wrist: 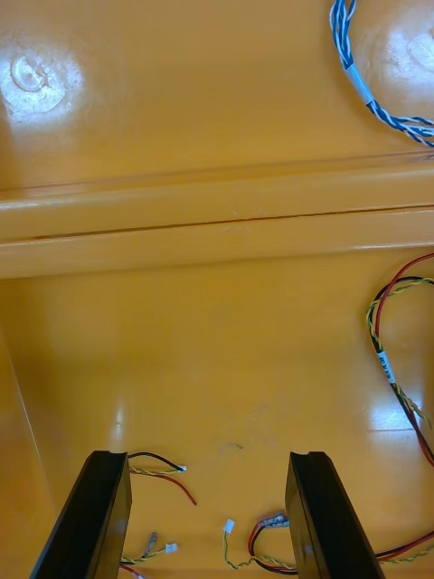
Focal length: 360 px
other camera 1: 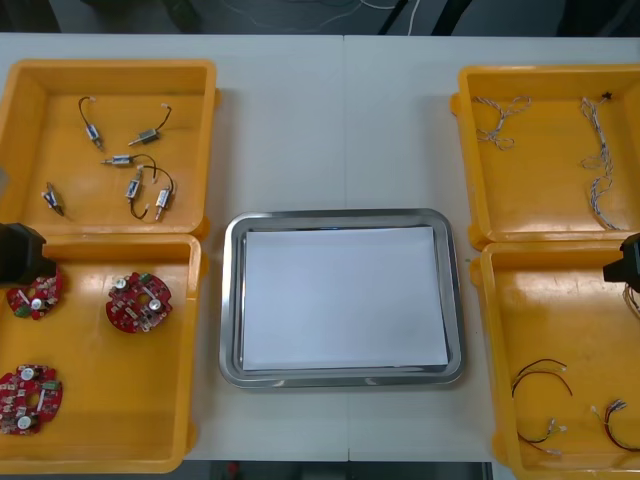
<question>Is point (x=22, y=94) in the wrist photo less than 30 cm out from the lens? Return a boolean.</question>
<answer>true</answer>
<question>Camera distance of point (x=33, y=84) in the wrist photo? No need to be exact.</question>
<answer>Roughly 18 cm.</answer>
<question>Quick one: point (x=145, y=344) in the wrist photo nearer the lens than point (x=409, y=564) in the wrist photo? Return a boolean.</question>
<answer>true</answer>
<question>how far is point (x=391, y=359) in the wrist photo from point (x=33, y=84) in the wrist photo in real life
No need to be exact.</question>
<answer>My estimate is 25 cm.</answer>
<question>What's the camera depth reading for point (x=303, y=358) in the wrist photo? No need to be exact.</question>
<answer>Roughly 22 cm from the viewpoint.</answer>
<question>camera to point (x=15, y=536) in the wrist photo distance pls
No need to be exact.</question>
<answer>Close to 23 cm.</answer>
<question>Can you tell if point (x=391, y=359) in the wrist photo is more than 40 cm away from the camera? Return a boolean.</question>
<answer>false</answer>
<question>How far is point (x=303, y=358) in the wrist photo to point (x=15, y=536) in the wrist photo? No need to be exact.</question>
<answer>Looks like 22 cm.</answer>
